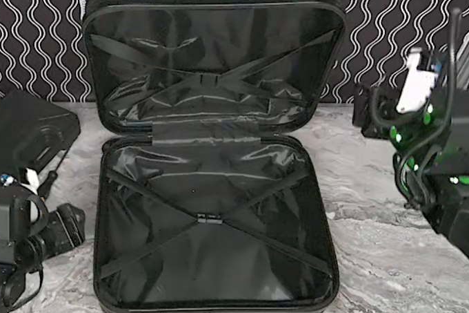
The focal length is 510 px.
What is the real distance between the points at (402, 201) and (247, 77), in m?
0.44
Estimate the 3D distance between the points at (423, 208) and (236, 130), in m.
0.48
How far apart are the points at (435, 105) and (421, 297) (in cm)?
46.3
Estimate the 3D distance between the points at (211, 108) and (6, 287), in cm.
59.3
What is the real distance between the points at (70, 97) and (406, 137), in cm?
80.0
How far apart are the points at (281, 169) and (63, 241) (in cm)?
49.6
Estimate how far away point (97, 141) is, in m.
1.15
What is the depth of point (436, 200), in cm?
61.9
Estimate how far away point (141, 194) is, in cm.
97.4
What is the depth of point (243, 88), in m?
0.93
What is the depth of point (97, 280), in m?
0.84
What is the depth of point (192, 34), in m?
0.92
